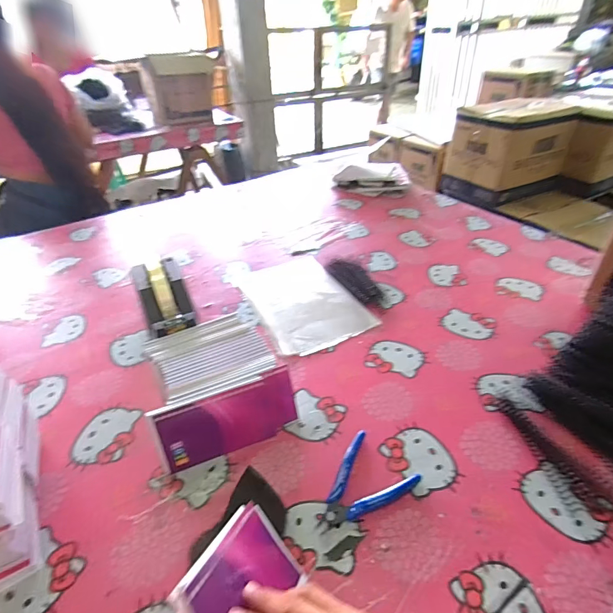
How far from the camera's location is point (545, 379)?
50.8 cm

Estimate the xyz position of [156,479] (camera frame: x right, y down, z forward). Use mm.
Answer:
(-171, 197, 438)

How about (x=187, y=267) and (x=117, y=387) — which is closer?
(x=117, y=387)

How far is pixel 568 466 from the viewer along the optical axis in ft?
1.40

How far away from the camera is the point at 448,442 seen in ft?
1.53

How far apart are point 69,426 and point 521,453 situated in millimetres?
560

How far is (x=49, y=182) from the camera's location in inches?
56.60

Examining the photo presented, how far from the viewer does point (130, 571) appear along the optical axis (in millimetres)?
369

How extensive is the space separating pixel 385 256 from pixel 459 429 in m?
0.43

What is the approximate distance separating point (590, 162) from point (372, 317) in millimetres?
1840

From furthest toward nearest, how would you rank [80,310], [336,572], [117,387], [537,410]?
[80,310]
[117,387]
[537,410]
[336,572]

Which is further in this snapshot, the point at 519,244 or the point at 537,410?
the point at 519,244

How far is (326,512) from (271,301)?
38.3 cm

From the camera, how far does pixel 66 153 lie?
4.709 feet

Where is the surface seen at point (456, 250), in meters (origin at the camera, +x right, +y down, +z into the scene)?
(0.329, -0.123, 0.842)

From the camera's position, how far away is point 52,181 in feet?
4.71

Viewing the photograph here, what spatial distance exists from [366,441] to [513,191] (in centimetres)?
165.1

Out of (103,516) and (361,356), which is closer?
(103,516)

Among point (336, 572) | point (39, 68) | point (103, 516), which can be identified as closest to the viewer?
point (336, 572)

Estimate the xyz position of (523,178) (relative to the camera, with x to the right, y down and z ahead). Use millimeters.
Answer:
(946, -556, 1673)

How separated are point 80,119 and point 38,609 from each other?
1676 millimetres

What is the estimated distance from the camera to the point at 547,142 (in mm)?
1740

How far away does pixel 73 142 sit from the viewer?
4.775 feet
